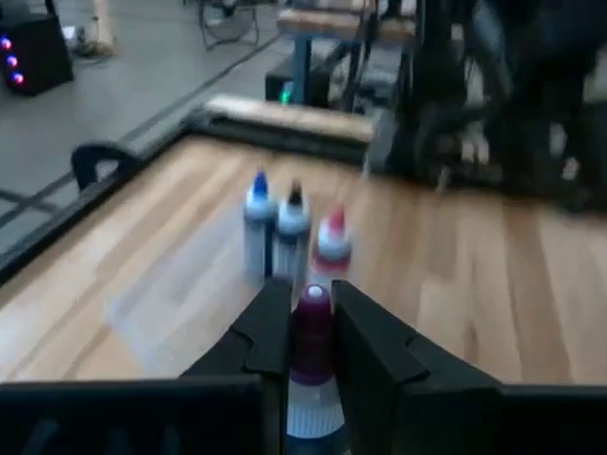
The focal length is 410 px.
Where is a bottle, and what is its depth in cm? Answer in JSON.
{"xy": [258, 207], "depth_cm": 40.0}
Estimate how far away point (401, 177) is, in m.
0.65
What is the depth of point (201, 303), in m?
0.43
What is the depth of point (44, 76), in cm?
344.1
